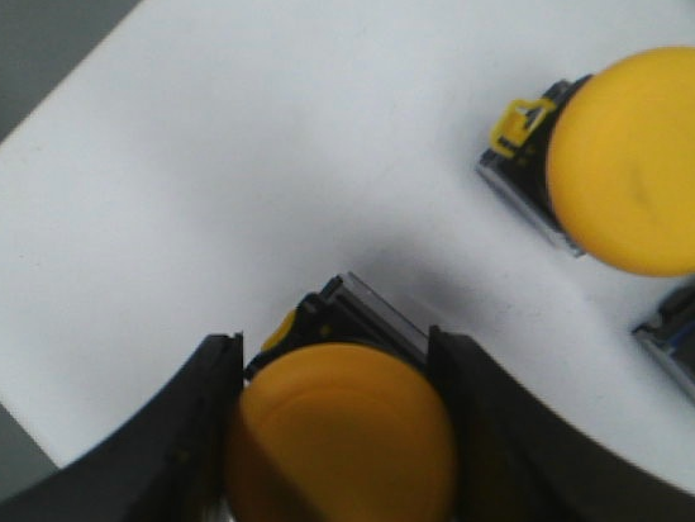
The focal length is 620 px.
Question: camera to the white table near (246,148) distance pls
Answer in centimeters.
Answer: The camera sees the white table near (246,148) at a depth of 17.7 centimeters.

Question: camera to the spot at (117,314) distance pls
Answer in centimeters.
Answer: The camera sees the spot at (117,314) at a depth of 18.6 centimeters.

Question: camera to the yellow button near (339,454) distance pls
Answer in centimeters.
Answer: The camera sees the yellow button near (339,454) at a depth of 9.8 centimeters.

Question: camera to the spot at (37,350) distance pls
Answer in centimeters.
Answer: The camera sees the spot at (37,350) at a depth of 18.9 centimeters.

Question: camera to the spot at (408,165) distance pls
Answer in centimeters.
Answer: The camera sees the spot at (408,165) at a depth of 17.5 centimeters.

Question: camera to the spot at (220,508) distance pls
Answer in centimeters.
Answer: The camera sees the spot at (220,508) at a depth of 10.4 centimeters.

